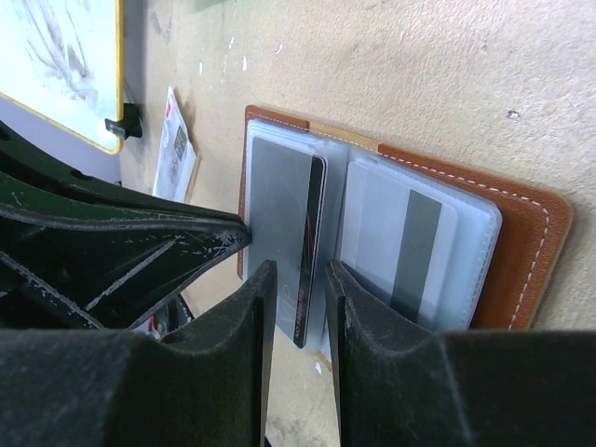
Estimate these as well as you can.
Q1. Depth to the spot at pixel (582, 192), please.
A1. Roughly 7.9 centimeters.

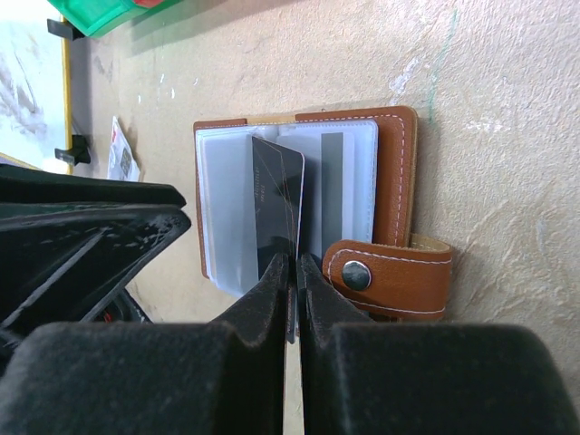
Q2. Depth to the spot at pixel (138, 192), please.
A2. Roughly 16.7 centimeters.

